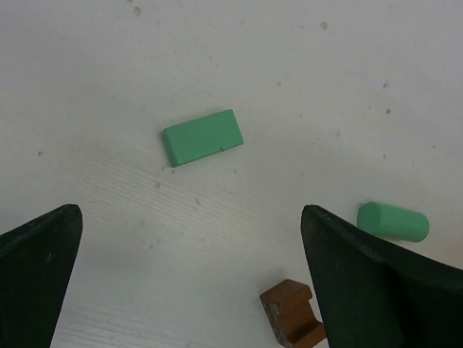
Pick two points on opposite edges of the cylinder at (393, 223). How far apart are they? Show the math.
True size: about 6.7 cm
Opposite edges: (357, 214), (428, 232)
Size in pixels = sqrt((428 - 357)^2 + (232 - 214)^2) = 73 px
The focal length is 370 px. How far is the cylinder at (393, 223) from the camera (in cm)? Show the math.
Distance from the camera = focal length * true size / size in pixels = 370 * 6.7 / 73 = 34.0 cm
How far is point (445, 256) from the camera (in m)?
0.386
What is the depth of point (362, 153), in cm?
35.7
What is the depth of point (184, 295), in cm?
27.9
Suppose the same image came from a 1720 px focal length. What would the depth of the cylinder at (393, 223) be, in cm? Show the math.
Distance from the camera = focal length * true size / size in pixels = 1720 * 6.7 / 73 = 157.9 cm
